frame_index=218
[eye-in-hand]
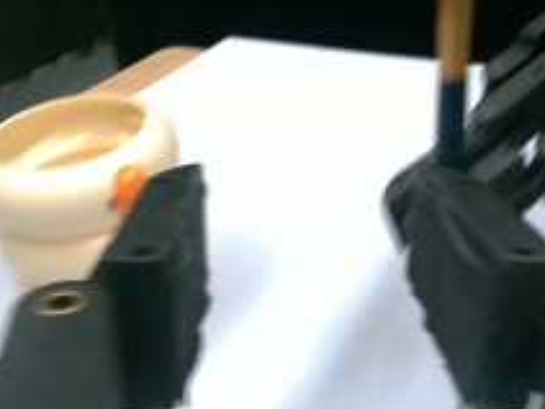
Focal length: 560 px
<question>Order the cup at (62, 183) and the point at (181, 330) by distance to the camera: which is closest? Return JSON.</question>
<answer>{"estimate": "point at (181, 330)"}</answer>
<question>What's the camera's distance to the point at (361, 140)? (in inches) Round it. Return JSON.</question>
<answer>{"estimate_in": 18}</answer>
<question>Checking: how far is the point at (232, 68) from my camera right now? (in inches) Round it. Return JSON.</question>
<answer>{"estimate_in": 24}</answer>
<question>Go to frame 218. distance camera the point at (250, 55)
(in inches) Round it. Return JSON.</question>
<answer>{"estimate_in": 25}</answer>
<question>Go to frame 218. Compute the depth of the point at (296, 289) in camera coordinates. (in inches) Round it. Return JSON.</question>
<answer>{"estimate_in": 12}</answer>
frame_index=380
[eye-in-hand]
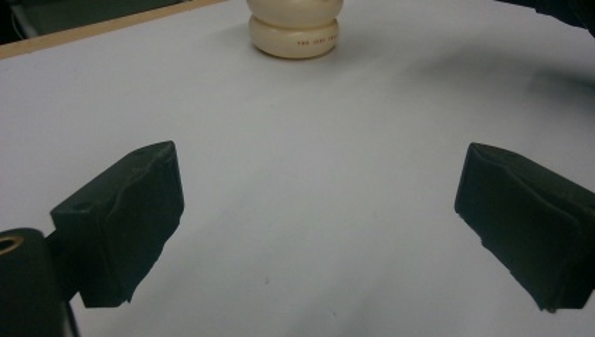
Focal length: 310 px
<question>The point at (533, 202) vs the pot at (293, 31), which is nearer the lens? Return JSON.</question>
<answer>{"estimate": "point at (533, 202)"}</answer>
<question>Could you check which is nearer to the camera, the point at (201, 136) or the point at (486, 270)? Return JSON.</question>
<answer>{"estimate": "point at (486, 270)"}</answer>
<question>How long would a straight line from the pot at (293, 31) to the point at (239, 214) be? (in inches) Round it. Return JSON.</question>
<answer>{"estimate_in": 8}</answer>
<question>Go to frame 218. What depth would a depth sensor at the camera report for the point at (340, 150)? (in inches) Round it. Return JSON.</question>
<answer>{"estimate_in": 17}</answer>
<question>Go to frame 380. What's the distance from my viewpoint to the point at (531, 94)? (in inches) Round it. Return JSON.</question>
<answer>{"estimate_in": 12}</answer>
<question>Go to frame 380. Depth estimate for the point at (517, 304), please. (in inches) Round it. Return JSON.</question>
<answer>{"estimate_in": 6}</answer>
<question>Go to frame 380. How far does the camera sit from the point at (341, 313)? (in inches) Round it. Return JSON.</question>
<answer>{"estimate_in": 6}</answer>
